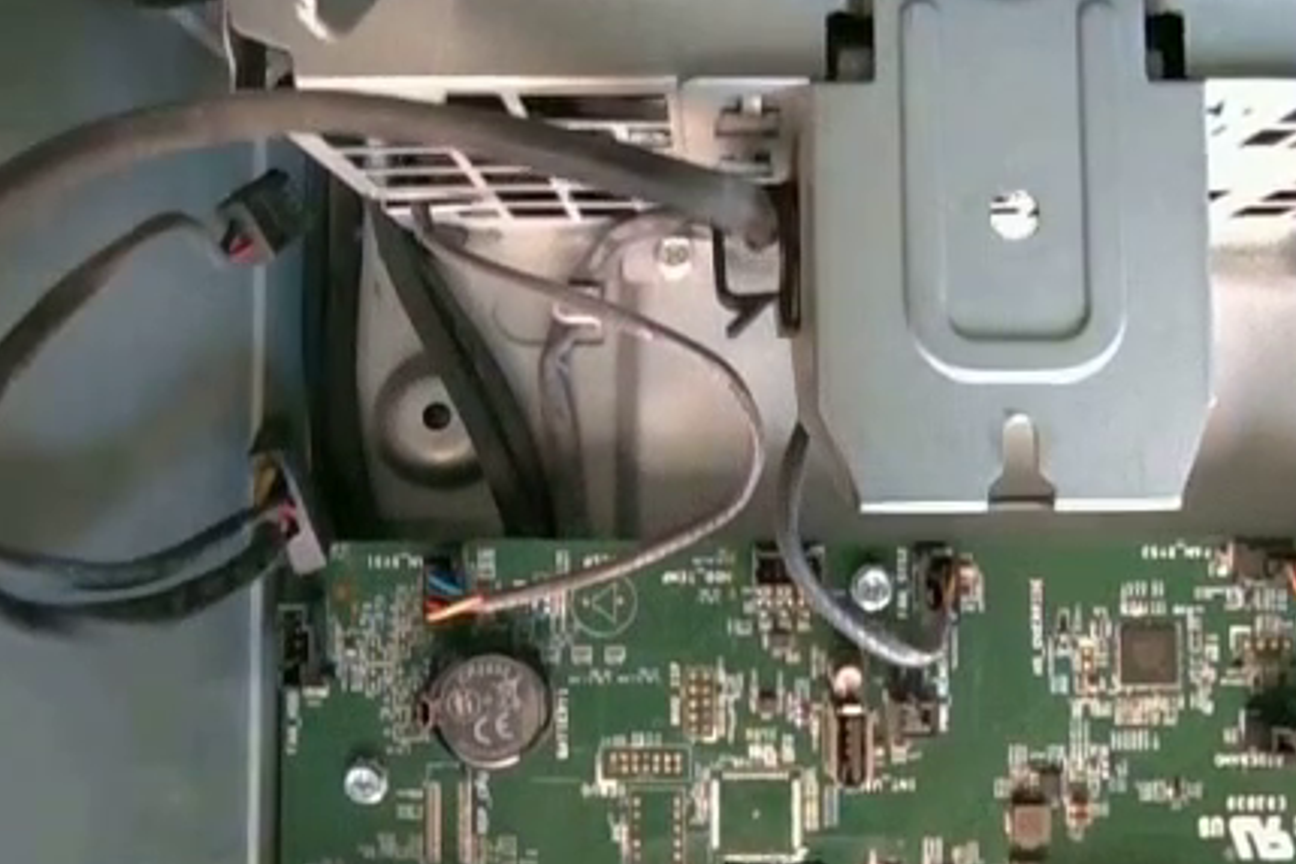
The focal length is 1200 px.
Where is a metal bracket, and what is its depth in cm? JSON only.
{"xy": [1004, 258], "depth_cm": 14.4}
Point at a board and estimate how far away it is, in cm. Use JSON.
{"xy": [1146, 750], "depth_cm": 22.3}
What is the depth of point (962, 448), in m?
0.143
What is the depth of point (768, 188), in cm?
16.4
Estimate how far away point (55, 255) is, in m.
0.144
